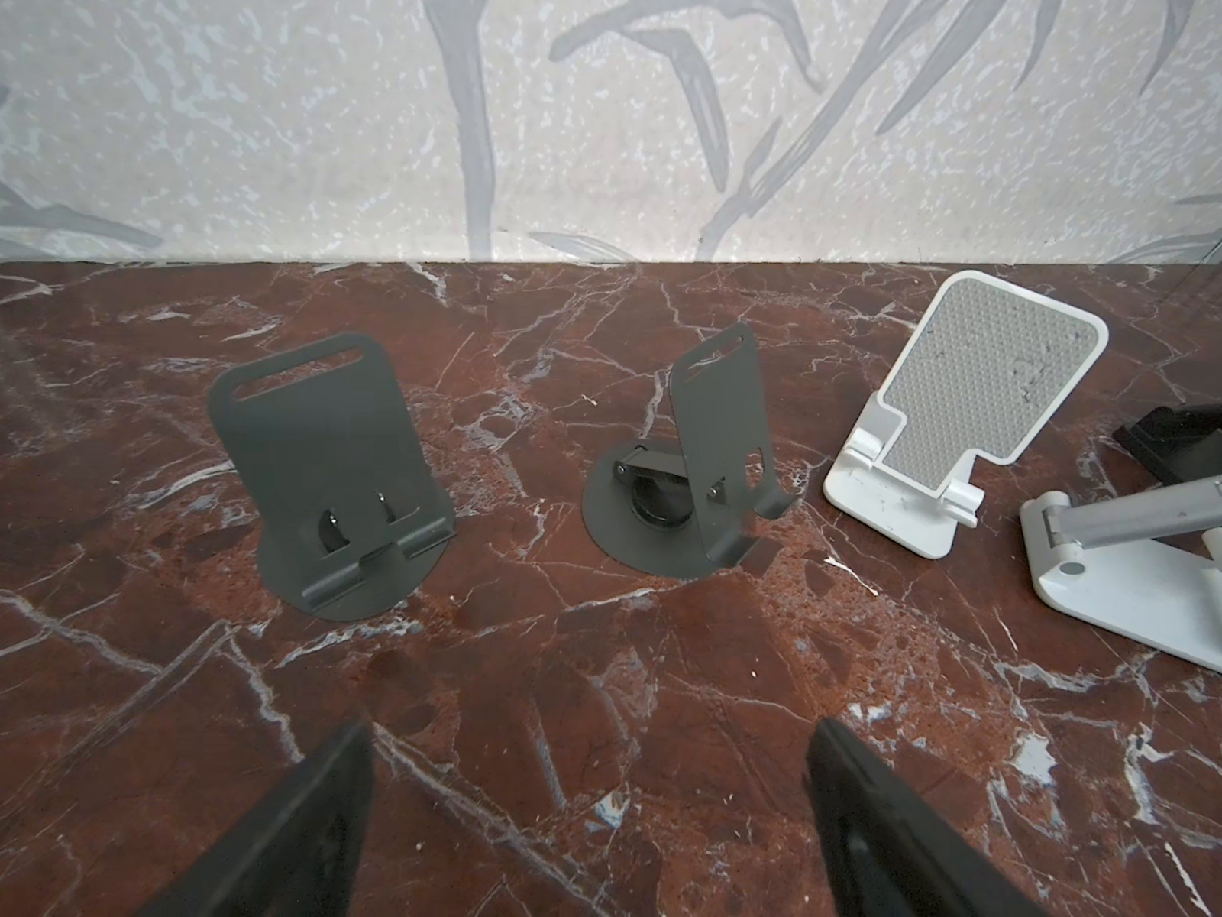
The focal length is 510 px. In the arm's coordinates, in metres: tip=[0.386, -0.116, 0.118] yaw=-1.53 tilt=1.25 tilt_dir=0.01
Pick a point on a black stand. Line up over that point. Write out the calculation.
Black stand: at (667, 494)
Spot straight below the gripper: (562, 858)
Offset right in the picture ≈ 0.049 m
Offset up in the picture ≈ 0.141 m
Picture right, in the arm's axes = (cos(yaw), sin(yaw)) = (cos(-1.53), sin(-1.53)) = (0.041, -0.999)
Picture up, in the arm's axes = (-sin(yaw), cos(yaw)) = (0.999, 0.041)
Move = offset right * picture right + offset up * picture up = 0.049 * (0.041, -0.999) + 0.141 * (0.999, 0.041) = (0.143, -0.043) m
Goal = tip + move = (0.386, -0.116) + (0.143, -0.043) = (0.529, -0.159) m
Length of the move = sqrt(0.143^2 + (-0.043)^2) = 0.149 m
Lined up to begin with (within 0.02 m)? 0.149 >= 0.02, so no
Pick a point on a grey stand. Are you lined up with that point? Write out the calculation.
Grey stand: at (321, 444)
Spot straight below the gripper: (562, 858)
Offset right in the picture ≈ -0.093 m
Offset up in the picture ≈ 0.100 m
Picture right, in the arm's axes = (cos(yaw), sin(yaw)) = (cos(-1.53), sin(-1.53)) = (0.041, -0.999)
Picture up, in the arm's axes = (-sin(yaw), cos(yaw)) = (0.999, 0.041)
Move = offset right * picture right + offset up * picture up = -0.093 * (0.041, -0.999) + 0.100 * (0.999, 0.041) = (0.096, 0.097) m
Goal = tip + move = (0.386, -0.116) + (0.096, 0.097) = (0.482, -0.019) m
Length of the move = sqrt(0.096^2 + 0.097^2) = 0.136 m
Lined up (within 0.02 m)? 0.136 >= 0.02, so no
